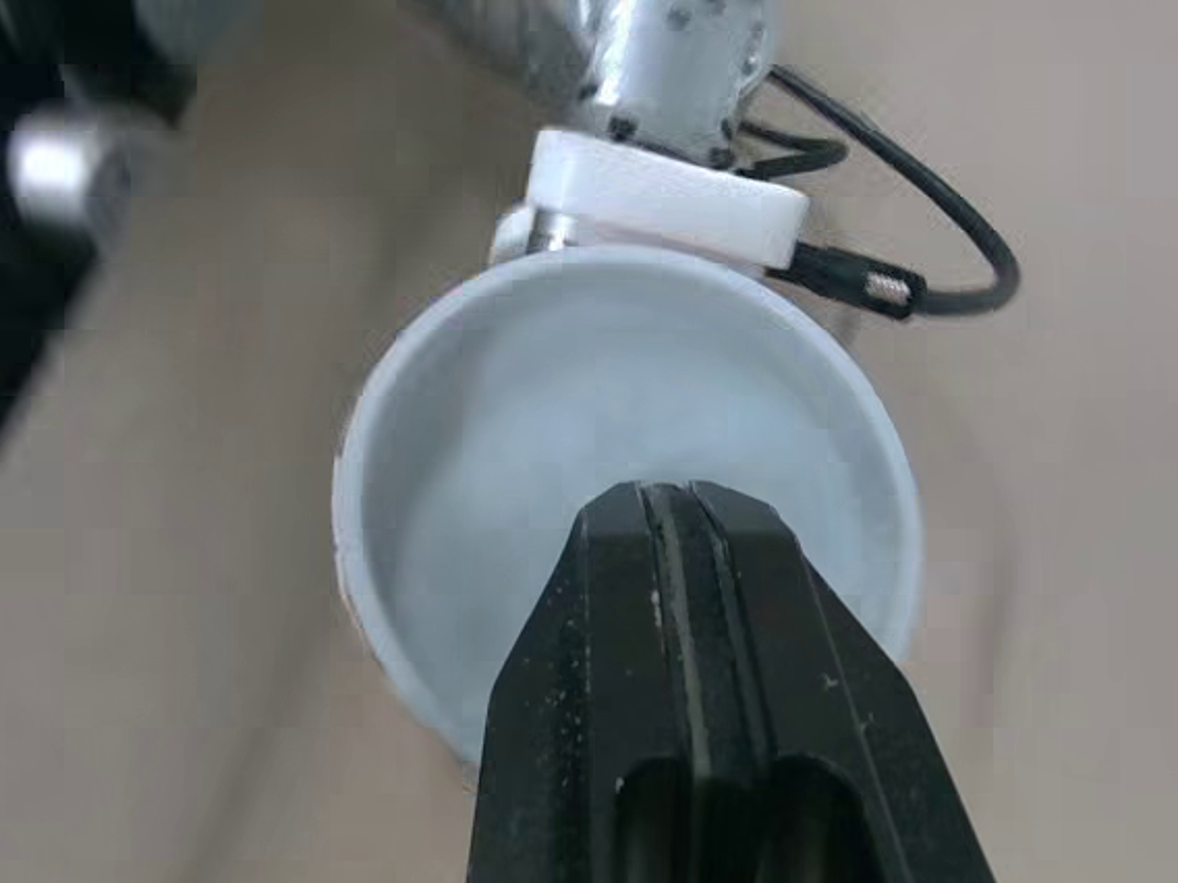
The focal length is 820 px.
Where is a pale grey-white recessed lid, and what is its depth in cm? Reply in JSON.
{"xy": [536, 452], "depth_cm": 10.5}
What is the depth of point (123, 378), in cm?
22.7
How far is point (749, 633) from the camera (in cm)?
6.5
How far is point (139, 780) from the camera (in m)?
0.19
